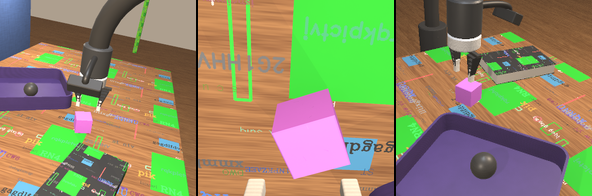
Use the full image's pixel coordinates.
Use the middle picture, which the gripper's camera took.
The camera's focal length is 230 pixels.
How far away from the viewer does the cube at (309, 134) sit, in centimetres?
Depth: 14.3 cm.
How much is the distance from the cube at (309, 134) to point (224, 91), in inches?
I'd say 3.0 in.
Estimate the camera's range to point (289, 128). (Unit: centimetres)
14.2 cm from the camera.
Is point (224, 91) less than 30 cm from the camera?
Yes
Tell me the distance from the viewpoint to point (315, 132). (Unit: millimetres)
I'd say 142 mm.
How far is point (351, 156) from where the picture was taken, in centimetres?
The camera is 20.3 cm from point (351, 156).
